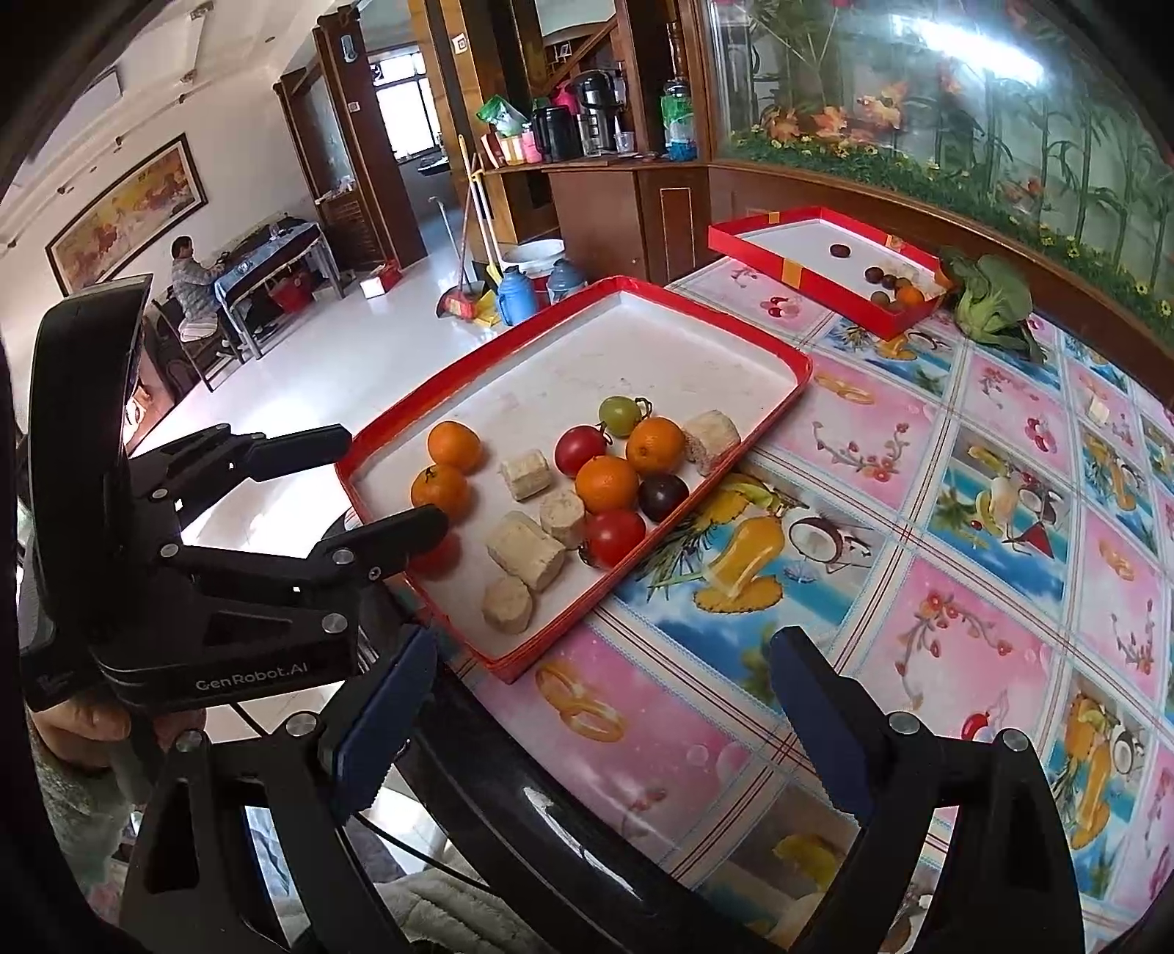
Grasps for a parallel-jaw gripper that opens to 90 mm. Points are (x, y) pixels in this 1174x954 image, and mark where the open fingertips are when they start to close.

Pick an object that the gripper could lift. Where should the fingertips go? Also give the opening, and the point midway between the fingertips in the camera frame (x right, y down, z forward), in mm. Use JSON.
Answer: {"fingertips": [[495, 471], [561, 496]], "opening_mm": 49, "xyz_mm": [-44, -13, 271]}

